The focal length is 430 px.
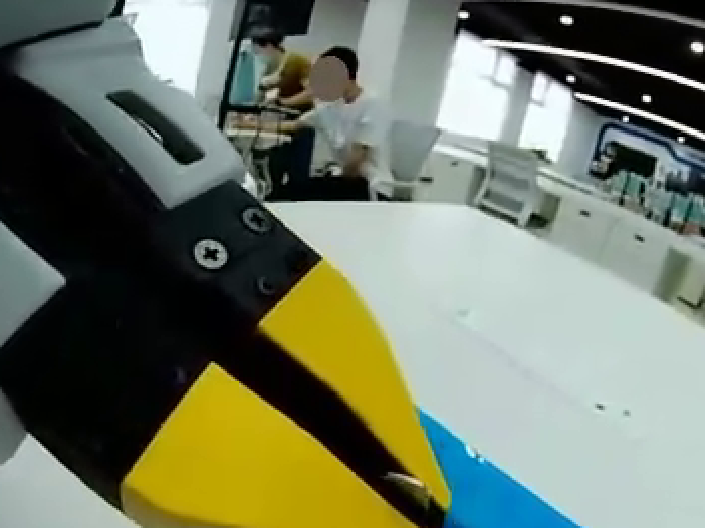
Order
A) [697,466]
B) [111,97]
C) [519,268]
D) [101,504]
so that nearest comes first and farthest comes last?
1. [111,97]
2. [101,504]
3. [697,466]
4. [519,268]

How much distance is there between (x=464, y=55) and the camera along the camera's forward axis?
4761 mm

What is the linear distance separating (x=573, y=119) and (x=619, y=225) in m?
3.89

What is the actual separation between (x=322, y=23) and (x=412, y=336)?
4.54m

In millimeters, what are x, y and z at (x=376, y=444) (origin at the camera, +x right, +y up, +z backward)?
(4, -28, -63)

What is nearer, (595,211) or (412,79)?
(595,211)

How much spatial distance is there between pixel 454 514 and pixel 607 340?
0.41 metres

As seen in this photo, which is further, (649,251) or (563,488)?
(649,251)

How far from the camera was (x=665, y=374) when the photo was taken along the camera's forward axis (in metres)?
0.44

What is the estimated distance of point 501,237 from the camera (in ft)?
2.92

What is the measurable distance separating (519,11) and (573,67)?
4.962 feet

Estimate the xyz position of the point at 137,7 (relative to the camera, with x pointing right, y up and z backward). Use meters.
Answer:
(-2.108, 2.559, -3.176)

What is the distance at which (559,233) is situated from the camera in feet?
7.92

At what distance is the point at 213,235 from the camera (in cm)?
6.5

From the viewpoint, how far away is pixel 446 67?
149.37 inches

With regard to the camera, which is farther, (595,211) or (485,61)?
(485,61)

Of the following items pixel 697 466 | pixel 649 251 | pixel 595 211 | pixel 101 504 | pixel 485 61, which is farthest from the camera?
pixel 485 61

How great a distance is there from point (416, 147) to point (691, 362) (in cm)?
192.0

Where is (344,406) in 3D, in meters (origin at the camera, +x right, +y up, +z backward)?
(-0.001, -0.022, -0.062)

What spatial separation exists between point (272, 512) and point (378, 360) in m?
0.03

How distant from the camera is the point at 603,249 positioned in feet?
7.17

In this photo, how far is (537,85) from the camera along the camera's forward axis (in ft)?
16.69

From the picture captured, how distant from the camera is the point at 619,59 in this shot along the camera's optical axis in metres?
3.71
